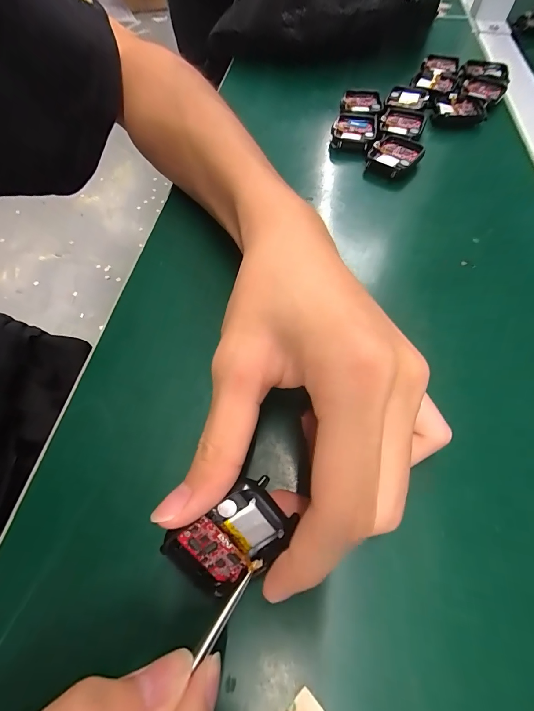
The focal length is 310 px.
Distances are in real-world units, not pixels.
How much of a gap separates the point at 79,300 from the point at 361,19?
3.883ft

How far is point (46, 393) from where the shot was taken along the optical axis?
1.066ft

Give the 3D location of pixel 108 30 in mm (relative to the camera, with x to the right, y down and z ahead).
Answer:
(-119, -245, 235)

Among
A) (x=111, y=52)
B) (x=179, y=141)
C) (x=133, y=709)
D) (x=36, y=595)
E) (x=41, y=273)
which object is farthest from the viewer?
(x=41, y=273)

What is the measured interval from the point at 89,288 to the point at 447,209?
1260 millimetres

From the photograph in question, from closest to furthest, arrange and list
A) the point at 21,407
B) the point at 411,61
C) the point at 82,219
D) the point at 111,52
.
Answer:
1. the point at 111,52
2. the point at 21,407
3. the point at 411,61
4. the point at 82,219

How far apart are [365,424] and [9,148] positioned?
11.37 inches

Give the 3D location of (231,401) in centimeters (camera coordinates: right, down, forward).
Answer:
(-1.4, 1.8, 12.1)

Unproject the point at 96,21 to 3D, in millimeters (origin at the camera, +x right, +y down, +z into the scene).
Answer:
(-125, -245, 229)

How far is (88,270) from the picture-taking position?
1230 millimetres

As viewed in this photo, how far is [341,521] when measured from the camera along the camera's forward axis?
9.3 cm

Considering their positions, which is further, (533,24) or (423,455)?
(533,24)

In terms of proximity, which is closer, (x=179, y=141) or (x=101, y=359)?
(x=101, y=359)

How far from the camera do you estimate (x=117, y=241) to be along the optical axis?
4.250ft

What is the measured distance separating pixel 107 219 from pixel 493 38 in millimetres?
1369

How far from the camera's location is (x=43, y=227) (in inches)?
53.24

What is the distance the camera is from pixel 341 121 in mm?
283

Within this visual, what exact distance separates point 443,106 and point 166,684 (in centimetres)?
42.7

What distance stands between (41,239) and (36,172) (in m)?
1.371

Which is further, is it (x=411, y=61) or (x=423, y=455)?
(x=411, y=61)

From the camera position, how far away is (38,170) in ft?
0.763

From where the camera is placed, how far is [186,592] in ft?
0.438

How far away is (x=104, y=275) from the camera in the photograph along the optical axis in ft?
3.957
